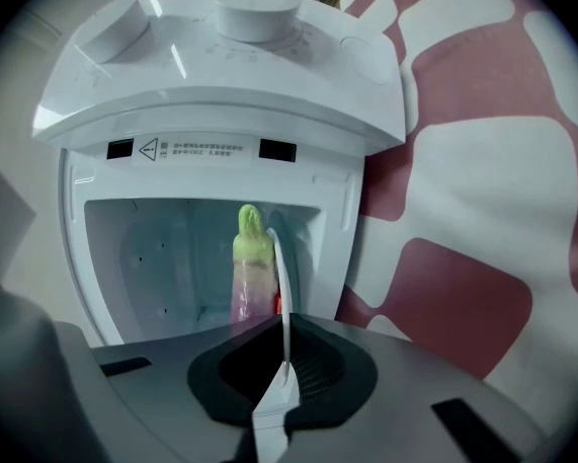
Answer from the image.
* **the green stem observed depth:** 10.8 cm.
